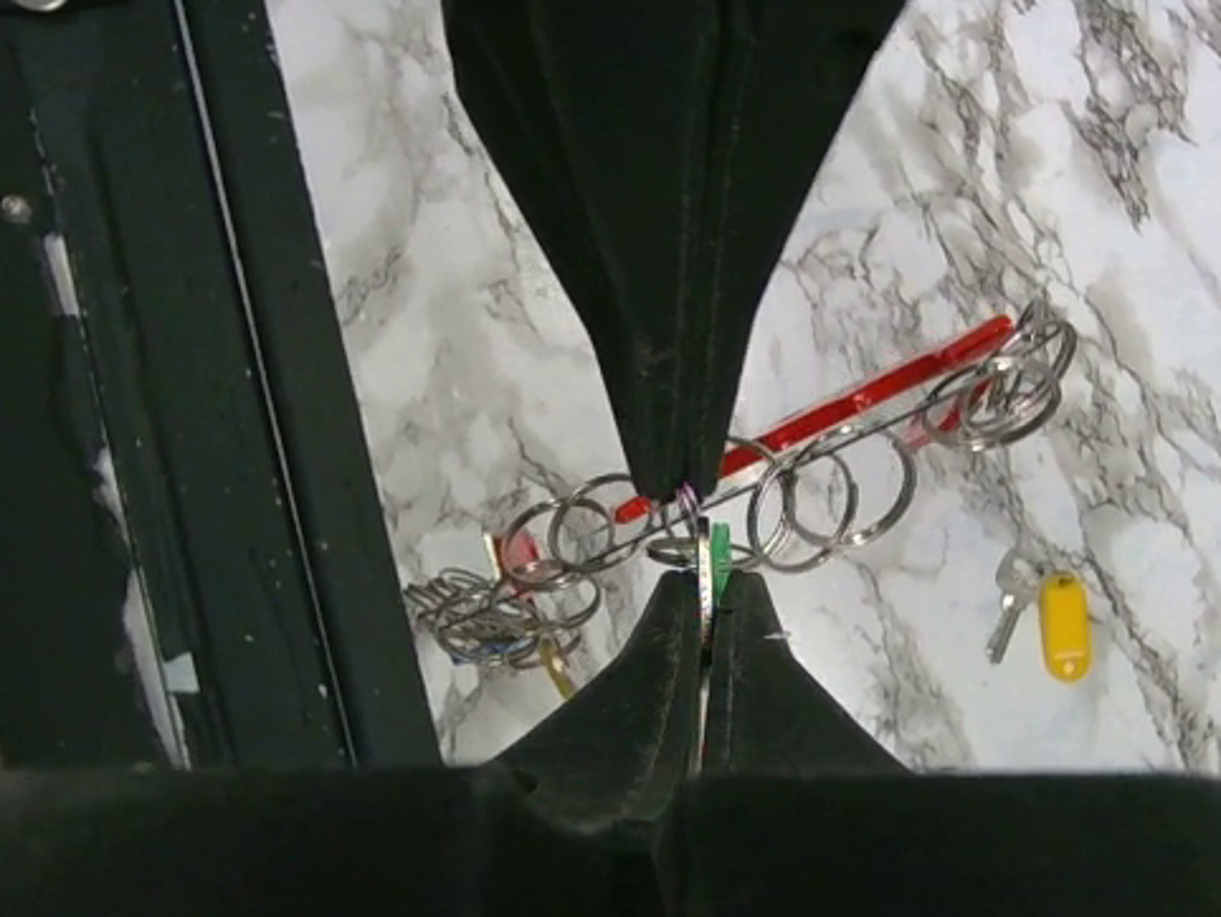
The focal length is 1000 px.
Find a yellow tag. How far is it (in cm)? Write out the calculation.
Location: (1065, 606)
Edge pixels: (1060, 573), (1069, 679)
Size in the image = √((1069 − 1060)² + (679 − 573)²) = 106 px
True size ≈ 4.9 cm
Depth = focal length × true size ÷ size in the image = 1000 × 4.9 ÷ 106 = 46.2 cm
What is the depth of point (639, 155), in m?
0.115
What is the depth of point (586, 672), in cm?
42.6
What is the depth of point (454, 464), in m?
0.428
